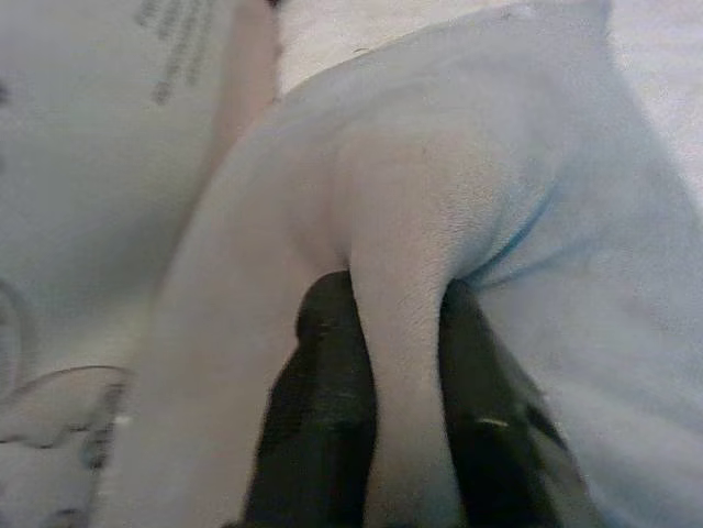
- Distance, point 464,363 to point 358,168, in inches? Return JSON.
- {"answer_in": 1.6}
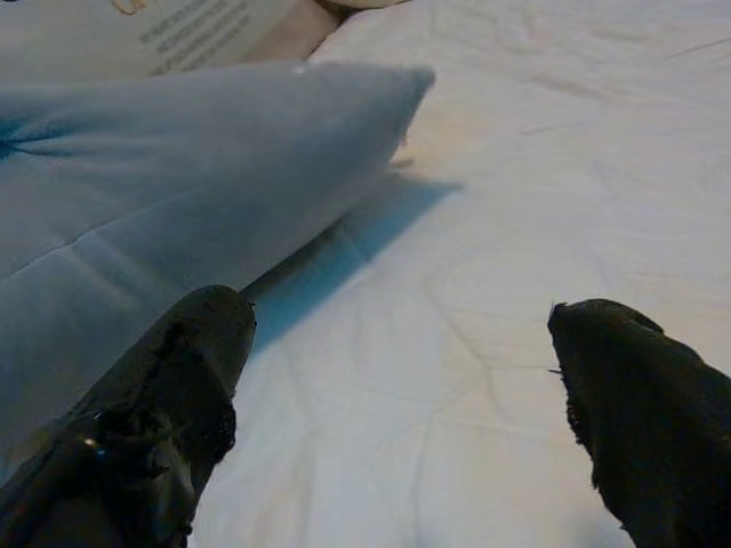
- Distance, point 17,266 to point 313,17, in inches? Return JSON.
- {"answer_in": 36.1}
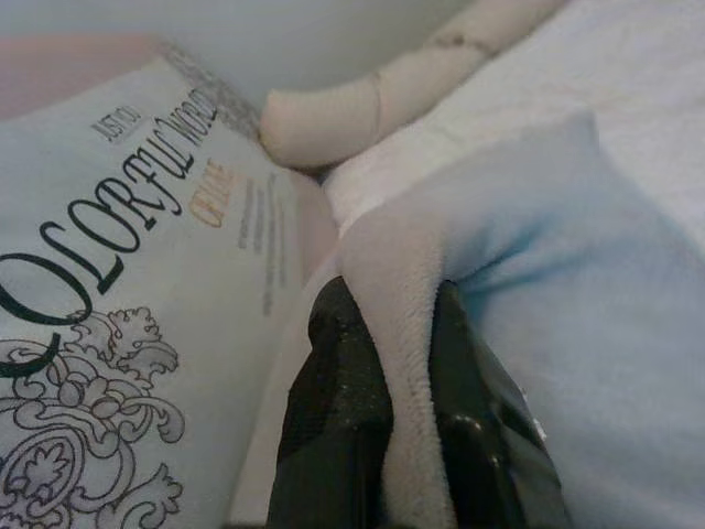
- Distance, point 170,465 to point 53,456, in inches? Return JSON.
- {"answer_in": 2.3}
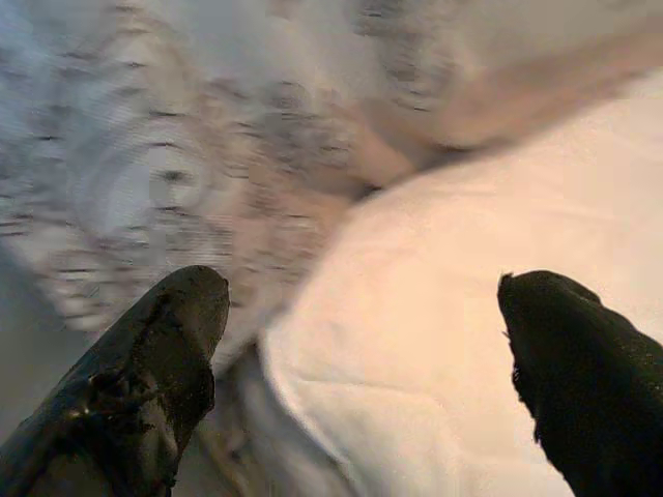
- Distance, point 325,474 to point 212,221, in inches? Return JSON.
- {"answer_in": 8.2}
